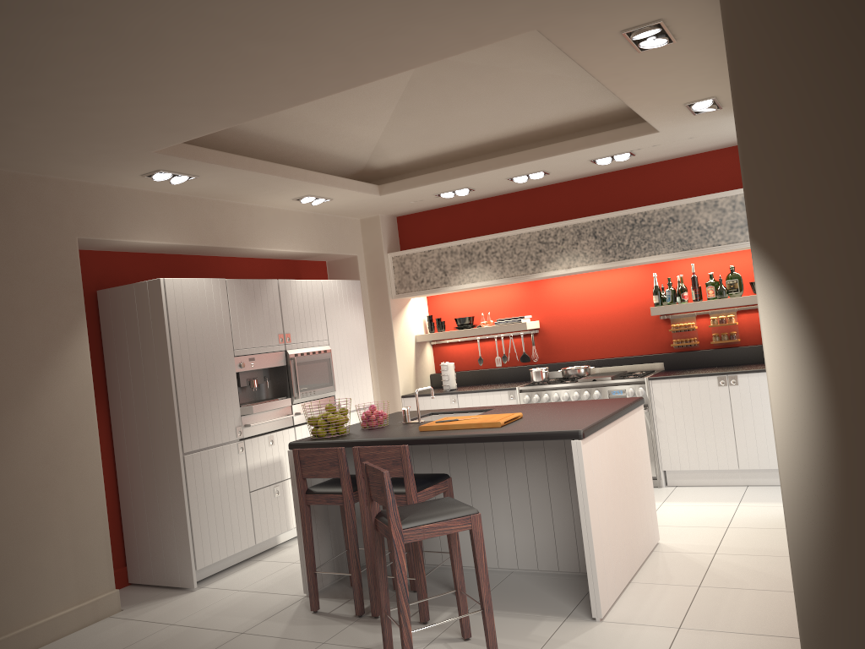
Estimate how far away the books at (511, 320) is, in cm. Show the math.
Endpoints: (495, 321), (531, 318)
Real span ≈ 39.4 cm
Span in pixels = √((531 - 495)² + (321 - 318)²) = 36 px
Focal length ≈ 750 px
Distance from the camera = focal length × real span / span in pixels = 750 × 39.4 / 36 = 820.8 cm
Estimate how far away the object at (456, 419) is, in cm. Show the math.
Endpoints: (434, 421), (473, 417)
Real span ≈ 25.4 cm
Span in pixels = √((473 - 434)² + (421 - 417)²) = 39 px
Distance from the camera = focal length × real span / span in pixels = 750 × 25.4 / 39 = 488.5 cm
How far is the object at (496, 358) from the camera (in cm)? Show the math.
Endpoints: (495, 336), (495, 366)
Real span ≈ 33.8 cm
Span in pixels = 366 - 336 = 30 px
Distance from the camera = focal length × real span / span in pixels = 750 × 33.8 / 30 = 845.0 cm
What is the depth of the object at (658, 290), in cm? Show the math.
Endpoints: (656, 273), (658, 306)
Real span ≈ 32.1 cm
Span in pixels = √((658 - 656)² + (306 - 273)²) = 33 px
Distance from the camera = focal length × real span / span in pixels = 750 × 32.1 / 33 = 729.5 cm
